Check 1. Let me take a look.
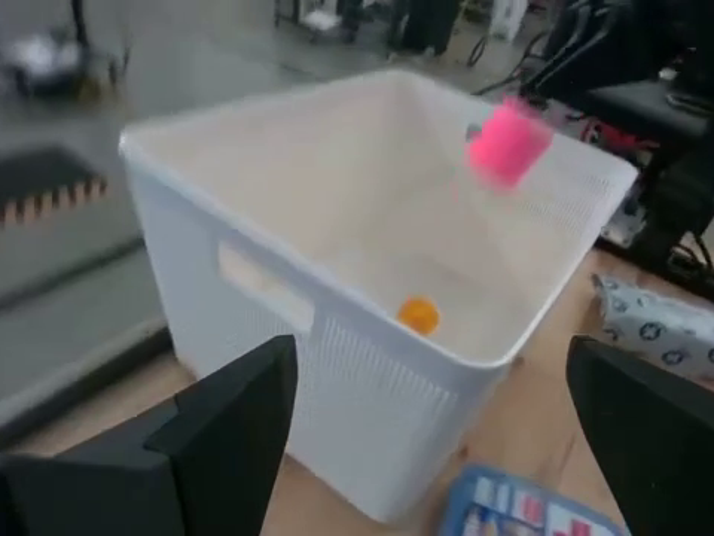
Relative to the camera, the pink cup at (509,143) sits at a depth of 36.1 centimetres.
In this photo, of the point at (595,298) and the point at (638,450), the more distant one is the point at (595,298).
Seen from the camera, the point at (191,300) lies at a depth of 37.7 centimetres.
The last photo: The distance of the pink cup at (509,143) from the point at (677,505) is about 32.8 centimetres.
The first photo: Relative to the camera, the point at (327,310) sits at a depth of 27.1 centimetres.
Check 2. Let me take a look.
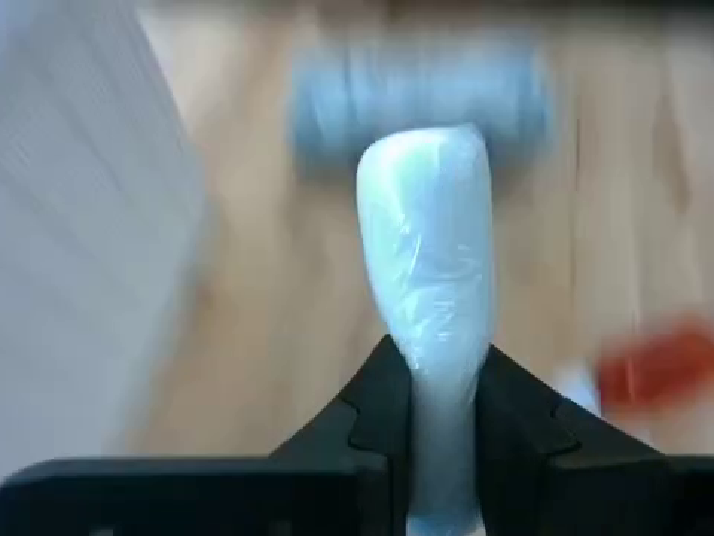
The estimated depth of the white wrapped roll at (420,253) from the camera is 8.6 centimetres.
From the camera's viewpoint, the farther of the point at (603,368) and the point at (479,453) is the point at (603,368).
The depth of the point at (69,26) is 23.3 centimetres.
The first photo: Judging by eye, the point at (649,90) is 87.5 centimetres from the camera.
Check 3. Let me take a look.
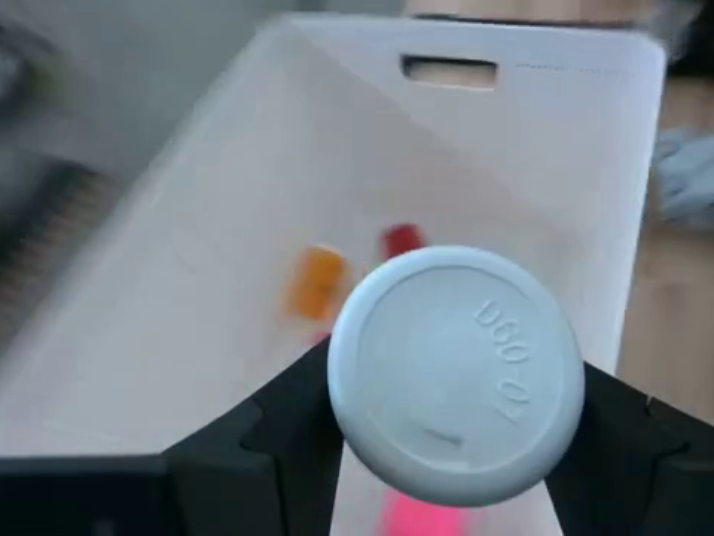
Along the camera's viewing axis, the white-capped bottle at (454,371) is 7.4 centimetres out.
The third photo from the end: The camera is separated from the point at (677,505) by 6.8 centimetres.
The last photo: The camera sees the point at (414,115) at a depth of 42.0 centimetres.
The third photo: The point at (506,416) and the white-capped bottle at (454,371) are 1.0 centimetres apart.
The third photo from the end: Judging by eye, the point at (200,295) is 36.6 centimetres from the camera.
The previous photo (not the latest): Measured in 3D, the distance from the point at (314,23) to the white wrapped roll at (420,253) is 51.7 centimetres.
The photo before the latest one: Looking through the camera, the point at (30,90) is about 21.9 centimetres away.
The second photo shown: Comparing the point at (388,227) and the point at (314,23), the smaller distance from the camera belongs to the point at (388,227).
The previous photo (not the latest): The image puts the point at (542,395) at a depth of 7.2 centimetres.
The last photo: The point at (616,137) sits 33.5 centimetres from the camera.
